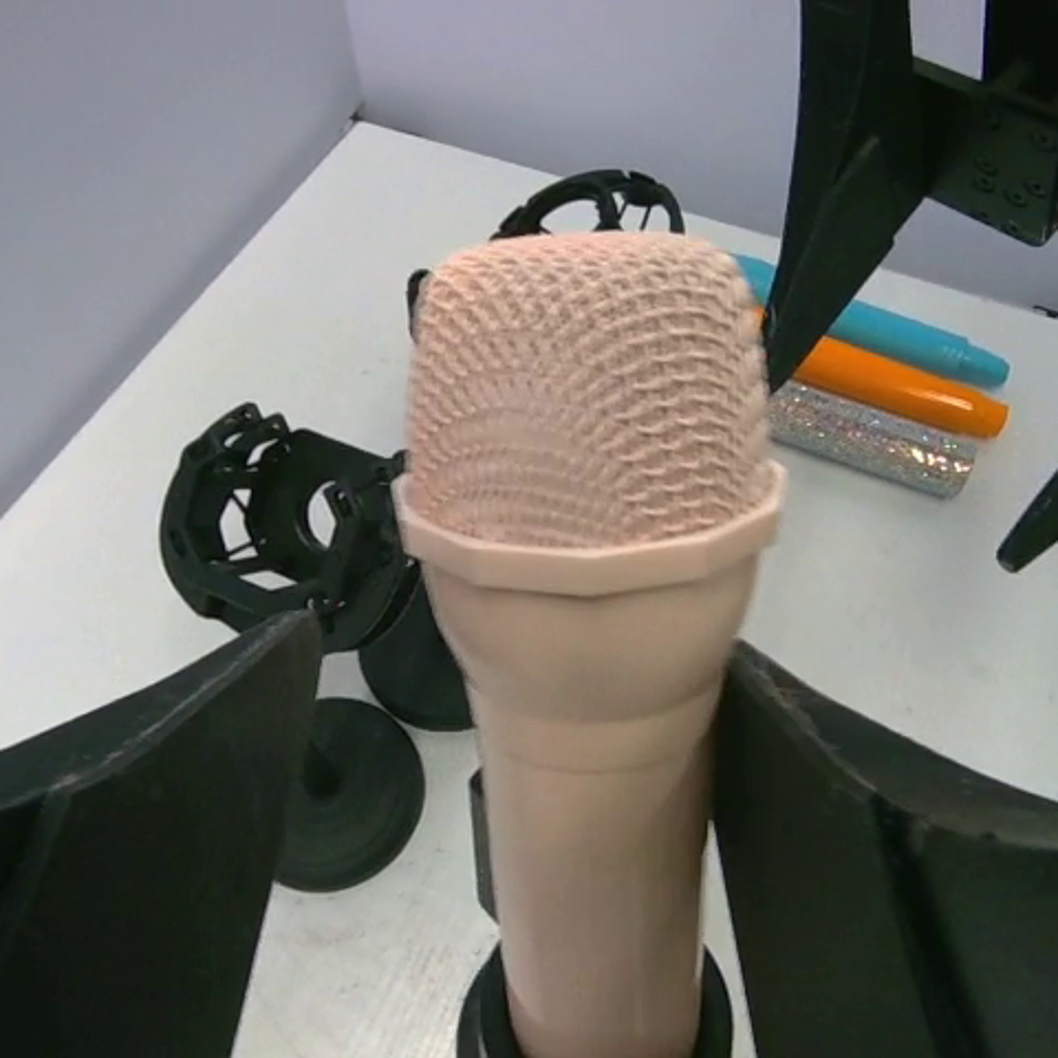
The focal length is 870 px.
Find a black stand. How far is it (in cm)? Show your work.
Pixel: (360, 787)
Edges: (328, 890), (383, 713)
Span in the image = √((383 - 328)² + (890 - 713)²) = 185 px
Real span ≈ 10.1 cm
Distance from the camera = focal length × real span / span in the image = 870 × 10.1 / 185 = 47.5 cm
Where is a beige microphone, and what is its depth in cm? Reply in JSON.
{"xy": [589, 494], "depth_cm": 10.1}
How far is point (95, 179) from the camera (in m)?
0.59
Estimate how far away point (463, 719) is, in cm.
51.9
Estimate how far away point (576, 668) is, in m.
0.11
